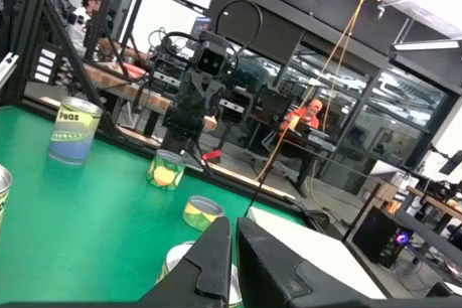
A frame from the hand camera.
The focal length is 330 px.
what's the forward distance to the round can at 168,160 from the fingertips along the tool axis
Answer in a sentence.
Looking down the gripper's axis, the fingertips are behind the round can at 168,160 by 0.417 m.

The round can at 168,160, left or right of the fingertips, and how much? Answer in a sentence.
Seen from the wrist camera, the round can at 168,160 is offset from the fingertips by 0.072 m to the left.

